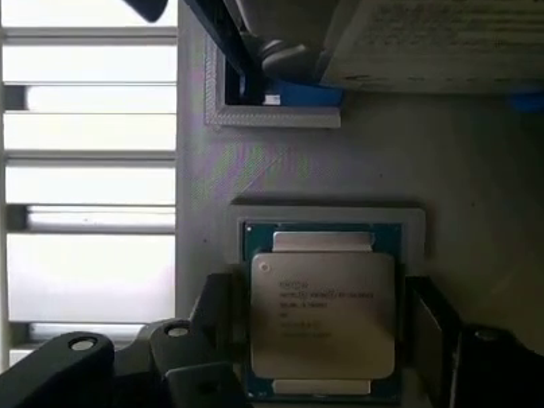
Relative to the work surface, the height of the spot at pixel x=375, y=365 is 2 cm.
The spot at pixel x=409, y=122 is 0 cm above the work surface.
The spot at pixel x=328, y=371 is 2 cm above the work surface.
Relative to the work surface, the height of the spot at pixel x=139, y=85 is 0 cm.
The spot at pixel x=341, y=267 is 2 cm above the work surface.
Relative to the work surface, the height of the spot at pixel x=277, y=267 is 2 cm.
